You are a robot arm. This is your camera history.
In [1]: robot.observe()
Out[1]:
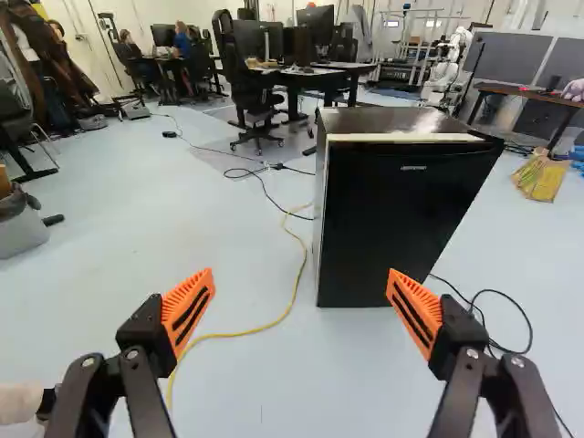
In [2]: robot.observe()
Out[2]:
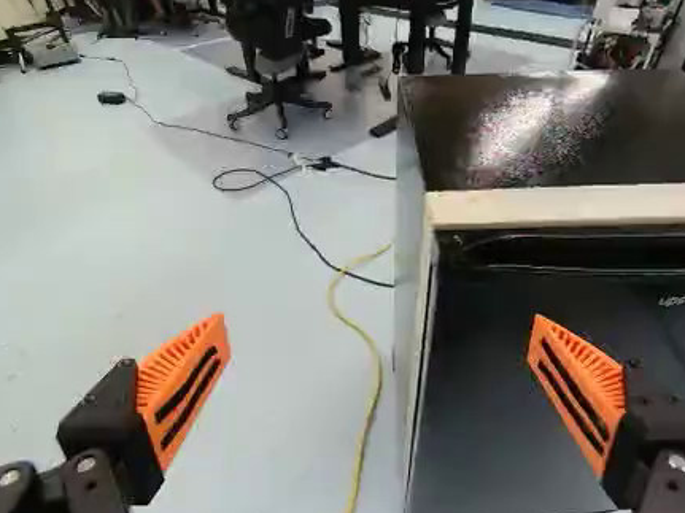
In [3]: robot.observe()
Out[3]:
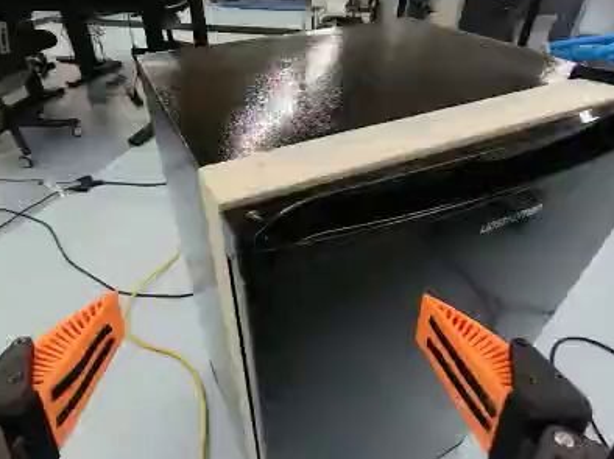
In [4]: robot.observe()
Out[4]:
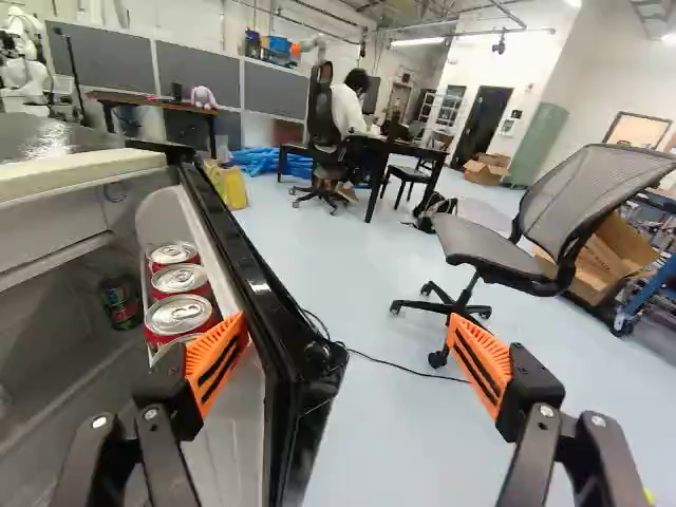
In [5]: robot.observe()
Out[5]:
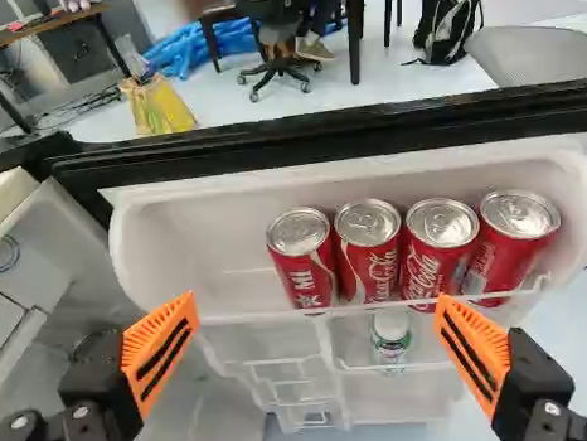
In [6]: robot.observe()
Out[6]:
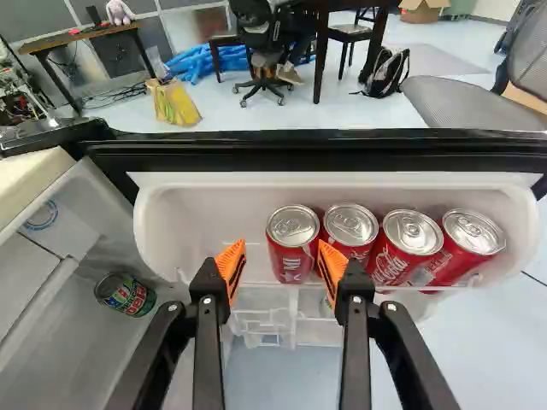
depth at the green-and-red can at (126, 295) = 389 millimeters
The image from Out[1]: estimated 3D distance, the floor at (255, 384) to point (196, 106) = 5208 millimeters
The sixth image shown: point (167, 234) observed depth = 223 millimeters
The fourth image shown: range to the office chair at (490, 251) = 1057 millimeters
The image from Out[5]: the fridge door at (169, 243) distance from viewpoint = 302 millimeters
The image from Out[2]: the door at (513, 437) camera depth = 516 millimeters
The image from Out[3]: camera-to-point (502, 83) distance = 398 millimeters
